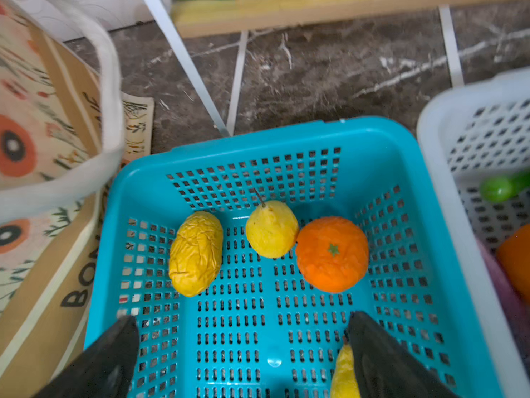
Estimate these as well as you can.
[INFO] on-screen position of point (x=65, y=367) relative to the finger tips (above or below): below
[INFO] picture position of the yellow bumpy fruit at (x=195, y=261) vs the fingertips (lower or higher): higher
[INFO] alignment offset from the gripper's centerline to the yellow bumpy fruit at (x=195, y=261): left 0.046 m and down 0.081 m
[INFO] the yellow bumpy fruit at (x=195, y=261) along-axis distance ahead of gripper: 0.123 m
